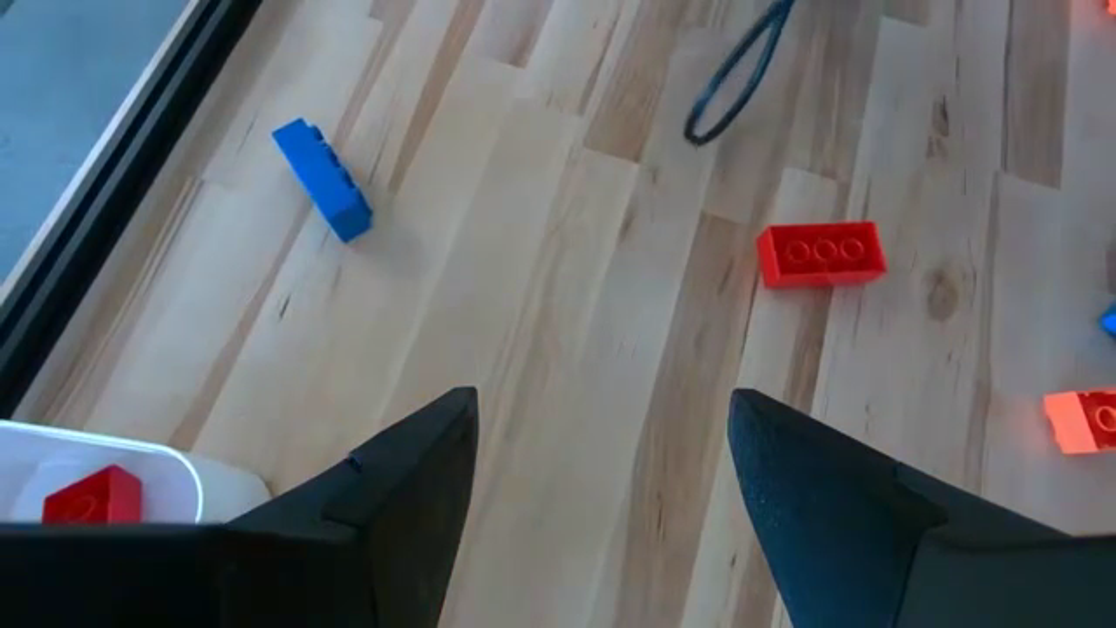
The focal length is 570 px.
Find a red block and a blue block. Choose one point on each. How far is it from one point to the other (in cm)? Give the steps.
Red block: pixel (815, 255), depth ~ 31.7 cm
Blue block: pixel (311, 157), depth ~ 30.9 cm
Gap in the image plane ~ 28.5 cm
Depth gap = 31.7 - 30.9 = 0.8 cm
Total distance = sqrt(gap in the image plane**2 + depth gap**2) = sqrt(28.5**2 + 0.8**2) = 28.5 cm
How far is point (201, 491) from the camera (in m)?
0.21
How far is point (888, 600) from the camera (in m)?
0.06
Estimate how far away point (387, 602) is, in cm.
6.4
